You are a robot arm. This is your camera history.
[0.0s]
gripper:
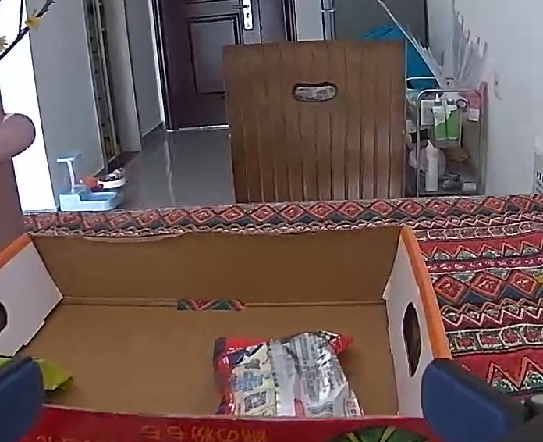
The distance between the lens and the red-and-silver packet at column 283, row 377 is 32.9 centimetres.
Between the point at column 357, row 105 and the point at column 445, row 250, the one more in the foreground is the point at column 445, row 250.
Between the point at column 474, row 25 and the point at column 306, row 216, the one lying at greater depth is the point at column 474, row 25.
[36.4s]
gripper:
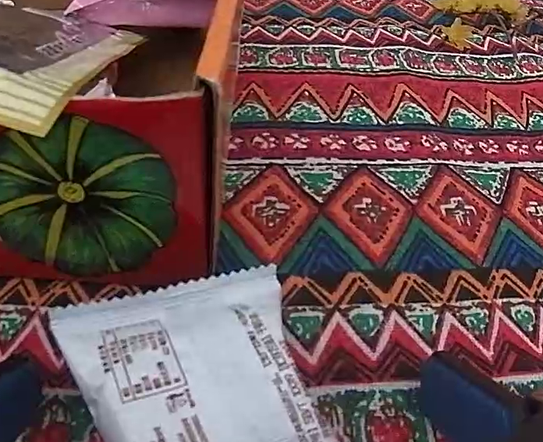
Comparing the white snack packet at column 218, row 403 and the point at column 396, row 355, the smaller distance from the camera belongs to the white snack packet at column 218, row 403.
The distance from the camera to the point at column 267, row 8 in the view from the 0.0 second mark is 460.4 centimetres.
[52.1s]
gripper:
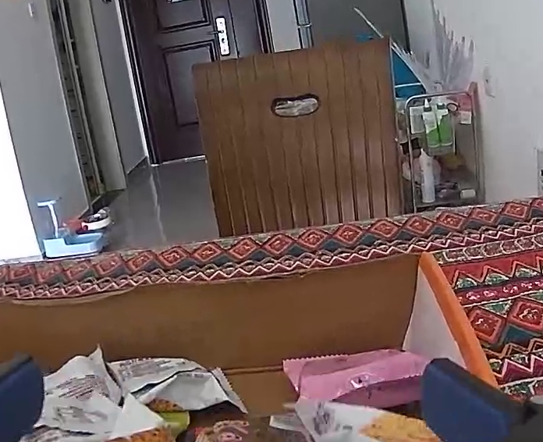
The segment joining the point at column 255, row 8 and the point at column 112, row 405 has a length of 456.5 centimetres.
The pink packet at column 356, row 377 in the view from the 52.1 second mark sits 26.4 centimetres from the camera.
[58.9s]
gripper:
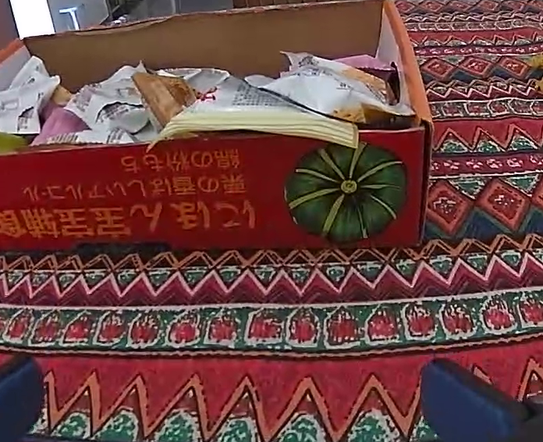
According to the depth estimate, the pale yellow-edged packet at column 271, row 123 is 25.2 centimetres from the camera.
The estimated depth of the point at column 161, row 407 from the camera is 22.7 centimetres.
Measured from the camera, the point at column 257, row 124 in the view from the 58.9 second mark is 25.4 centimetres away.
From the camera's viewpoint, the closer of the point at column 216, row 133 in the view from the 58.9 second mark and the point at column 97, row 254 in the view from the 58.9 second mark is the point at column 216, row 133 in the view from the 58.9 second mark.
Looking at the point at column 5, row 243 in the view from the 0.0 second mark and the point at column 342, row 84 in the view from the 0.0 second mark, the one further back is the point at column 342, row 84 in the view from the 0.0 second mark.
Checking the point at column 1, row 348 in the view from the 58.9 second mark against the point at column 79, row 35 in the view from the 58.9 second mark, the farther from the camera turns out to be the point at column 79, row 35 in the view from the 58.9 second mark.
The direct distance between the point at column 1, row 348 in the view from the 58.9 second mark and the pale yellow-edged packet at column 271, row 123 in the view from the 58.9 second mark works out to 17.1 centimetres.
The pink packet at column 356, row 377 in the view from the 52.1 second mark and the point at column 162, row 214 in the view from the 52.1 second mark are 325.9 centimetres apart.
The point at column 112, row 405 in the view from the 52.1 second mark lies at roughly 30.0 centimetres from the camera.
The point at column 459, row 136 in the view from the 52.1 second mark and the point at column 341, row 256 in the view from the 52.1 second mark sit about 156.4 centimetres from each other.
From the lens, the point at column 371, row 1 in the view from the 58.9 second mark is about 43.1 centimetres away.
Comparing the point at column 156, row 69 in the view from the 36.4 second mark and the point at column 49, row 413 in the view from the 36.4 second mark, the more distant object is the point at column 156, row 69 in the view from the 36.4 second mark.
